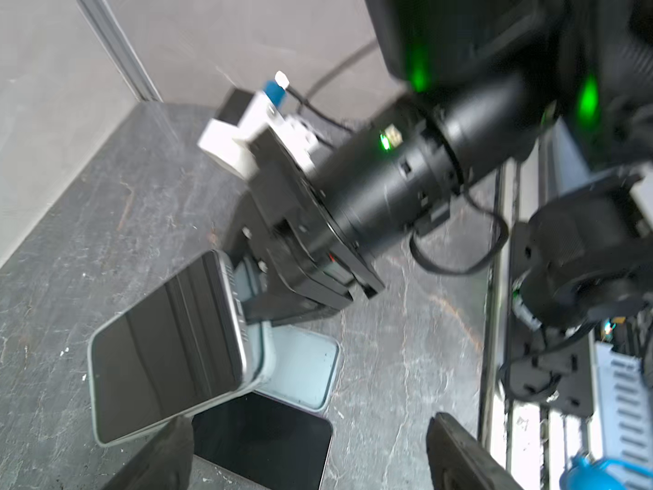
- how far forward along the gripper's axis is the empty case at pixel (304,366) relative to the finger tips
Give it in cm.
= 19.8
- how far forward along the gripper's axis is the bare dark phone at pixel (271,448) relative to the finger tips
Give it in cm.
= 13.6
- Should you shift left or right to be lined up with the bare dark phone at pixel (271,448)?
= left
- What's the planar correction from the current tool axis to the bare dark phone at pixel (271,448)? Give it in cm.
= left: 3.7, down: 20.7
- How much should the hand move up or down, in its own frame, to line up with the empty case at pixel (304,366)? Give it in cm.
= down: 16.6
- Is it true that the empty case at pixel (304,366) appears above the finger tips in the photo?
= yes
